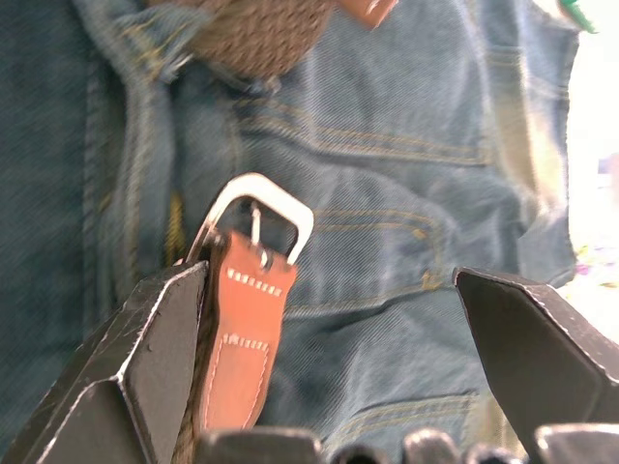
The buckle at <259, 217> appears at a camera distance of 12.6 cm.
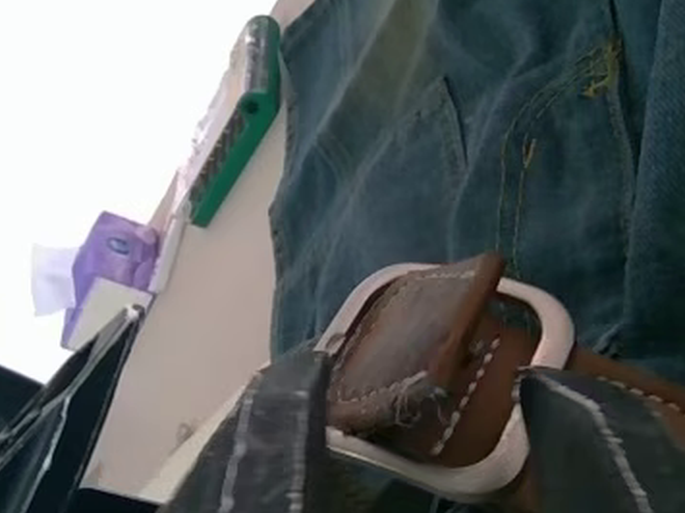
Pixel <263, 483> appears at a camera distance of 6.7 cm.
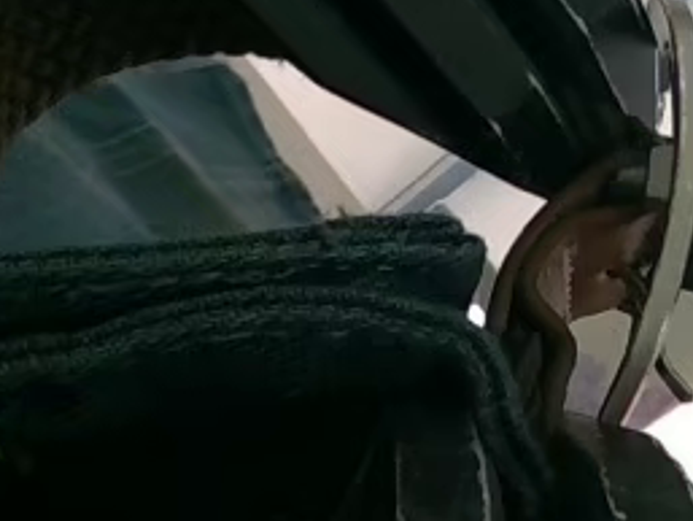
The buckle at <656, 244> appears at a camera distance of 10.5 cm.
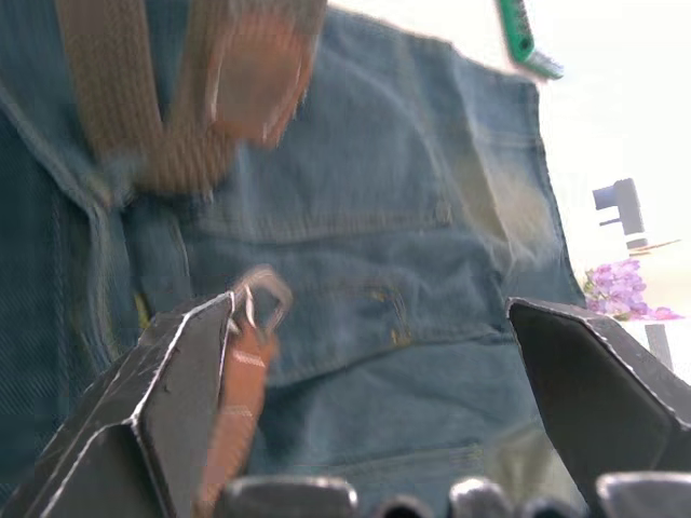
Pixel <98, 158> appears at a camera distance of 14.5 cm.
